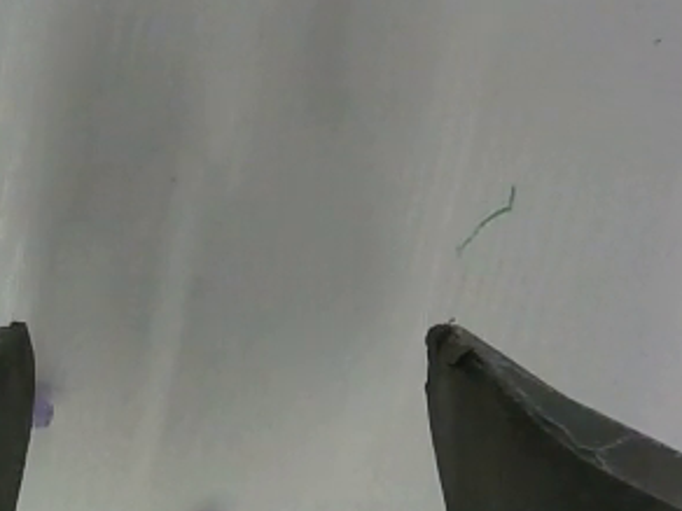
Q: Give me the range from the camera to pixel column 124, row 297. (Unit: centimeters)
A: around 16.8 centimetres
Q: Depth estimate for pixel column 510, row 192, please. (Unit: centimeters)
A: around 18.3 centimetres
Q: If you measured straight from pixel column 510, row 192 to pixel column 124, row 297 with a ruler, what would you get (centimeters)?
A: around 7.8 centimetres
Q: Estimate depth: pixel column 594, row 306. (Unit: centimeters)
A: around 19.7 centimetres
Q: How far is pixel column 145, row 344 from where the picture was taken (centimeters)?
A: around 17.2 centimetres
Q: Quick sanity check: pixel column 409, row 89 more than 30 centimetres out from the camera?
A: no
